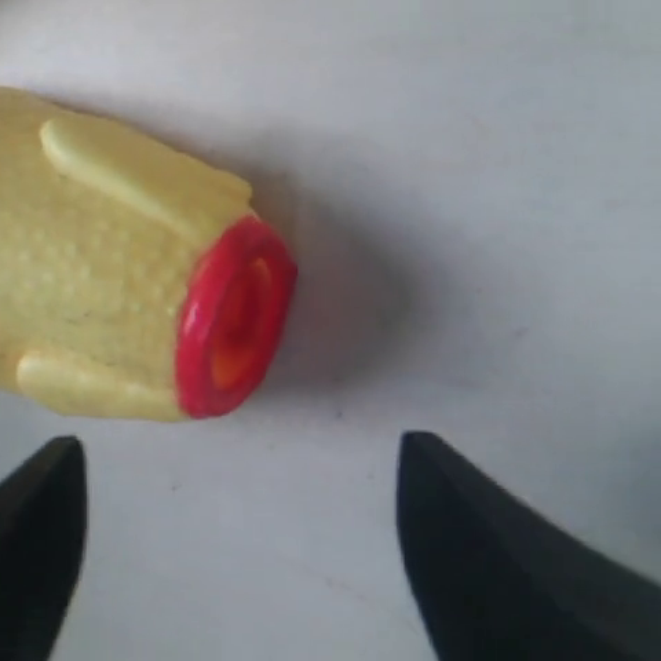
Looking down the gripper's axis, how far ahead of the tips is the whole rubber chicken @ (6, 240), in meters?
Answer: 0.042 meters
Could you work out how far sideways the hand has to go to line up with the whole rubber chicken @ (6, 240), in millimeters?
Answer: Left by 50 millimeters
